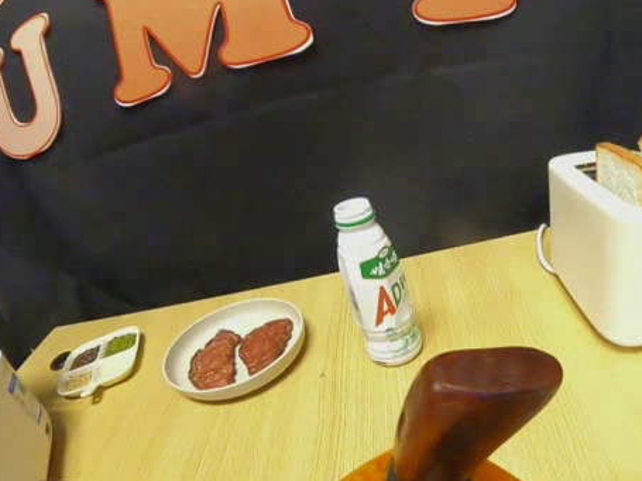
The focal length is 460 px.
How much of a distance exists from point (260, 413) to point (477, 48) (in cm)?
62.4

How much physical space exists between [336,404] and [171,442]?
8.05 inches

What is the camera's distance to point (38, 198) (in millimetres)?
802

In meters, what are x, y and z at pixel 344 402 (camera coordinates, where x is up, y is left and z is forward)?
(-0.186, -0.019, 0.433)

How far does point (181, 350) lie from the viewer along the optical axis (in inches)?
24.18

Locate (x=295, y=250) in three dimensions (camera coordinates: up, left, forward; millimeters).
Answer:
(-19, 45, 781)

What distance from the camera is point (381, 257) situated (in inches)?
16.41

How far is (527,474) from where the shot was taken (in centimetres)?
27.3

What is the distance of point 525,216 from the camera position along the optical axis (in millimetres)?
691

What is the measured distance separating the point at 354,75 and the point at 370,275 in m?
0.383

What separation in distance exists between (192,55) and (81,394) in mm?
607

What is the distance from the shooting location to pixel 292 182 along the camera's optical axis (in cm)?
72.6

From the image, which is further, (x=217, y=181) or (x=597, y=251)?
(x=217, y=181)

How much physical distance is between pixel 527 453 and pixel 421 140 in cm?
52.3

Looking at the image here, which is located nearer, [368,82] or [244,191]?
[368,82]

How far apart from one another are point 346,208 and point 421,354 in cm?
20.1

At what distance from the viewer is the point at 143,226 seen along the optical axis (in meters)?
0.804

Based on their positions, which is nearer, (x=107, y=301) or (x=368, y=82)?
(x=368, y=82)

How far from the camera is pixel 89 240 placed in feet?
2.722

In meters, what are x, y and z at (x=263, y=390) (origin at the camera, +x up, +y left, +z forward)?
(-0.194, 0.074, 0.499)

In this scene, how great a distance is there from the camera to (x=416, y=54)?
23.83 inches

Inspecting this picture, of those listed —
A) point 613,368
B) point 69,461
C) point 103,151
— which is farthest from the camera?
point 103,151

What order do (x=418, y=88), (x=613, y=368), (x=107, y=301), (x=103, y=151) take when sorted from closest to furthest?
(x=613, y=368)
(x=418, y=88)
(x=103, y=151)
(x=107, y=301)
